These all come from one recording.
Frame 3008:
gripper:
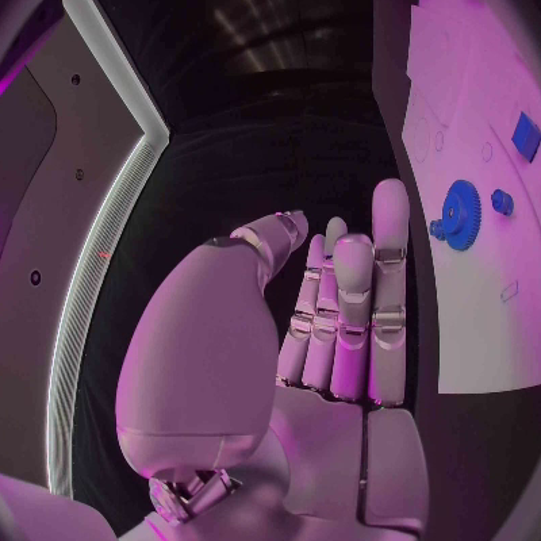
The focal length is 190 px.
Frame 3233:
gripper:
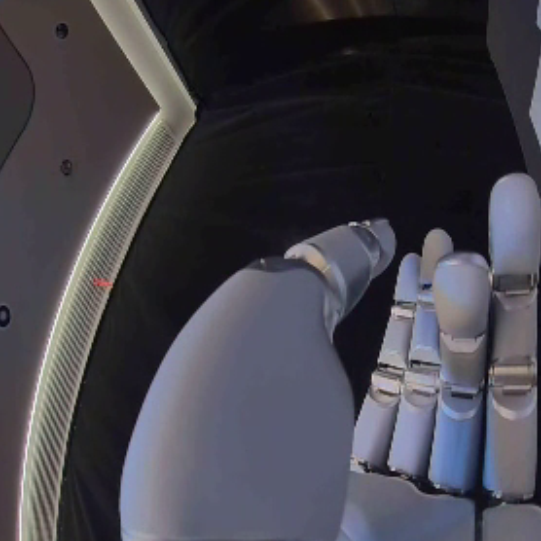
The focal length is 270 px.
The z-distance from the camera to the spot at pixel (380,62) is 107.8 centimeters.
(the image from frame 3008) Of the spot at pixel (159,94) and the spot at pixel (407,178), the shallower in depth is the spot at pixel (407,178).
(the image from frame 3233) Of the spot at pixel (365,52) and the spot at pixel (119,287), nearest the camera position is the spot at pixel (365,52).
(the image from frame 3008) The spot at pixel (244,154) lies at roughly 102.5 centimeters from the camera.
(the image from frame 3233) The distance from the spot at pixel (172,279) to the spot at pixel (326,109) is 88.9 centimeters.
